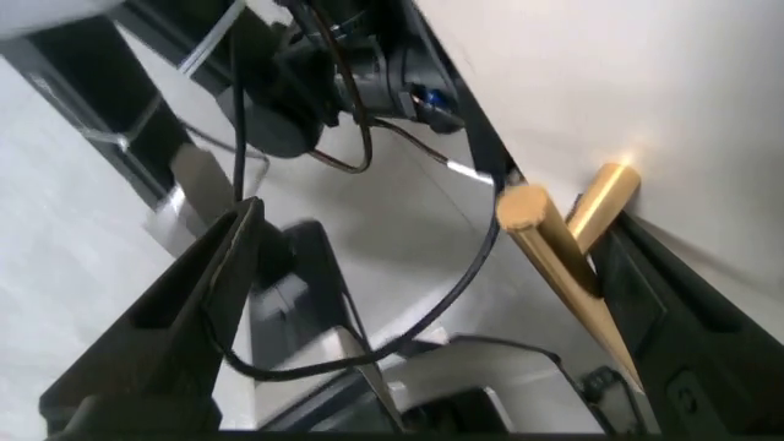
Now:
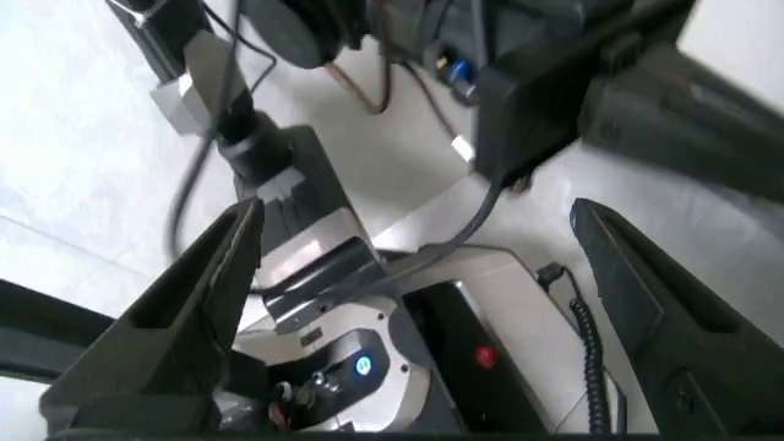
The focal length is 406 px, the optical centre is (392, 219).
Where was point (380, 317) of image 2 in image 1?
out of view
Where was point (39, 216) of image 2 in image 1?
[40, 361]
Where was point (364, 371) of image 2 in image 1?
out of view
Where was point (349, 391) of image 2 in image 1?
out of view
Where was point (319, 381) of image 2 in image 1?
out of view
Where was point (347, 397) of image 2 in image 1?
out of view
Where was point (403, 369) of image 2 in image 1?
out of view
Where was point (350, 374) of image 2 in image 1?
out of view
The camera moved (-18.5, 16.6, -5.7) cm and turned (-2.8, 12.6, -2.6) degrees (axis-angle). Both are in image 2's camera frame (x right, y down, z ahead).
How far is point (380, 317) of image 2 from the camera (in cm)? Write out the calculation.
Same point in image 1: out of view, so can't triangulate
Depth ≈ 44.4 cm
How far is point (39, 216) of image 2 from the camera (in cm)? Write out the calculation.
Same point in image 1: (40, 361)
Lens distortion: small
Without the rotation = (40, 361) rotated by (2.8, -12.6, 2.6) degrees = (-156, 352)
Parallax in x = -156 - 39 = -195 px
Pixels from centre = -156 - 392 = -548 px
Depth = (focal length · move right - pixels from centre · move ahead) / parallax = (406 · (-18.5) - (-548) · (-5.7)) / (-195) = (-7511 - 3123.6) / (-195) = -10634.6 / (-195) = 54.5 cm
